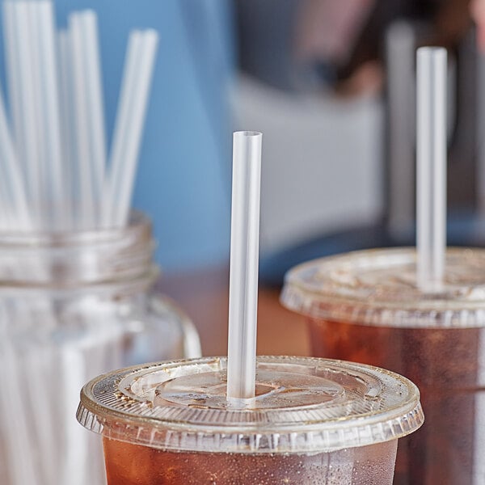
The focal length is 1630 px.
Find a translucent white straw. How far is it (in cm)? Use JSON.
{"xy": [244, 265], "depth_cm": 47.7}
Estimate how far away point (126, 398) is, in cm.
46.6
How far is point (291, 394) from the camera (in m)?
0.478
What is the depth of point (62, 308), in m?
0.679
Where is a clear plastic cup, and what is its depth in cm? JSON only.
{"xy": [257, 429], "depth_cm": 43.7}
